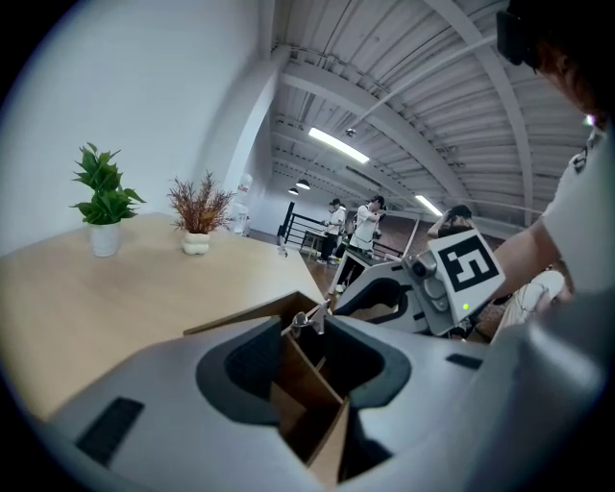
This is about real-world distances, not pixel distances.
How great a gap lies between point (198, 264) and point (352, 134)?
241.8 centimetres

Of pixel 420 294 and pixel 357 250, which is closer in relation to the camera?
pixel 420 294

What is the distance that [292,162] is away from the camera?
421.5cm

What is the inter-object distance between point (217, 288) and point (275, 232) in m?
4.416

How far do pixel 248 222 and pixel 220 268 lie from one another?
3.098m

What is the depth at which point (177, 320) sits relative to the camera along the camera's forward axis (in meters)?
0.210

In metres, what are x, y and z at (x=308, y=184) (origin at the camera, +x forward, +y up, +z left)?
(4.337, 1.920, -0.161)

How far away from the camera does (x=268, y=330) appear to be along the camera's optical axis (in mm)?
91

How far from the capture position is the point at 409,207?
4.315 metres

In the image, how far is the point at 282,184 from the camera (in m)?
4.474

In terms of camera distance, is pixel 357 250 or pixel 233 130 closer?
pixel 233 130

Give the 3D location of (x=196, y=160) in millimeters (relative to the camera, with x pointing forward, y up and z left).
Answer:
(965, 716, 905)

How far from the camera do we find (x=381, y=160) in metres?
3.004

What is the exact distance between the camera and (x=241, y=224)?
6.872 feet

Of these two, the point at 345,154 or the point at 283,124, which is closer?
the point at 283,124

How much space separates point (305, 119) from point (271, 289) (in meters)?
3.366

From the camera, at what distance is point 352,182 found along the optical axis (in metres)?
4.372

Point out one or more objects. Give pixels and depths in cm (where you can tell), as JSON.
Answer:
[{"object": "green potted plant", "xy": [101, 208]}, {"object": "white pot", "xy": [196, 245], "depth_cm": 44.8}]
